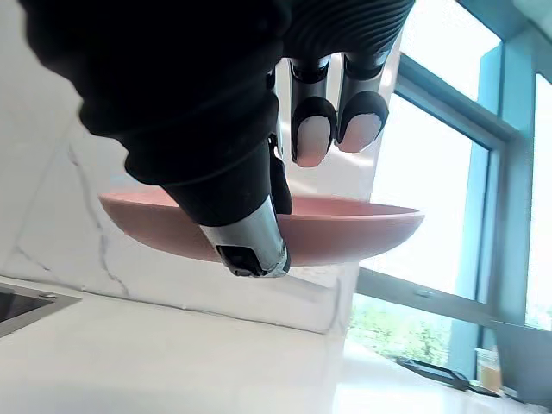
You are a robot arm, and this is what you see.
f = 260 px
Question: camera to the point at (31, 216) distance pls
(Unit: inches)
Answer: 18.2 in

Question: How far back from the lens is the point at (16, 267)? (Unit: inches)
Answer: 17.8 in

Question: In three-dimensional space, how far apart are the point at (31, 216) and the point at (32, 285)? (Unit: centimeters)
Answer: 12.2 cm

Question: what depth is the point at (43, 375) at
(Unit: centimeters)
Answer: 20.1 cm

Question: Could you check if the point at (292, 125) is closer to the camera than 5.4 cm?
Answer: no

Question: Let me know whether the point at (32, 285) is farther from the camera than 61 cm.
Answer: no

